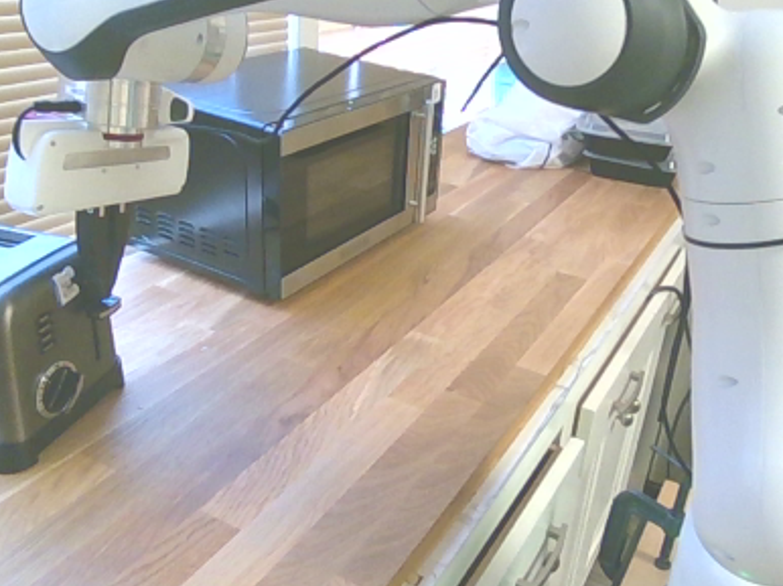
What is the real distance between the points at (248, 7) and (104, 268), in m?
0.360
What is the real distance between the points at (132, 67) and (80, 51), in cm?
4.4
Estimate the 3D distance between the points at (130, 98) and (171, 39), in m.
0.118
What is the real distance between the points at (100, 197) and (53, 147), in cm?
7.6
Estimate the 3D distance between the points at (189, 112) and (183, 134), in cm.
2.5
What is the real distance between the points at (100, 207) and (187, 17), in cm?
27.9
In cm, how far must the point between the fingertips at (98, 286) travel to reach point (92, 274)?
1.9
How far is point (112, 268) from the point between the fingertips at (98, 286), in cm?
2.5
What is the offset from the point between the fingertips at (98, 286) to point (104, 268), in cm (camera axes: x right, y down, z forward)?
1.3, -1.8, -1.5
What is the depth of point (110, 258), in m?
0.785
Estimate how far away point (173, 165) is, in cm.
82.6
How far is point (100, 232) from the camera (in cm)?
76.3
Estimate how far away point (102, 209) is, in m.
0.758
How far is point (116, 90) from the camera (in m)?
0.705
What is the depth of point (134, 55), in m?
0.604
